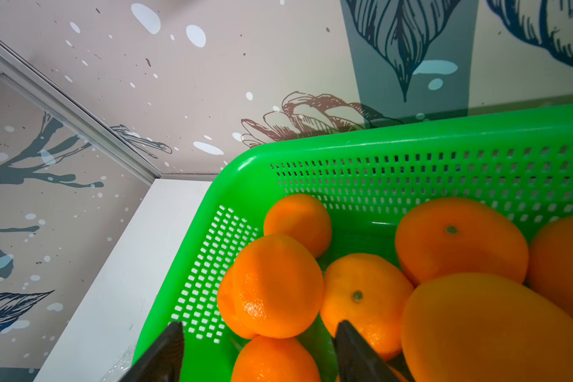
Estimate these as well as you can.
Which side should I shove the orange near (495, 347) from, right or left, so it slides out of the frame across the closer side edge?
left
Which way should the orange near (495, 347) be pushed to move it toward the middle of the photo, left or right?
left
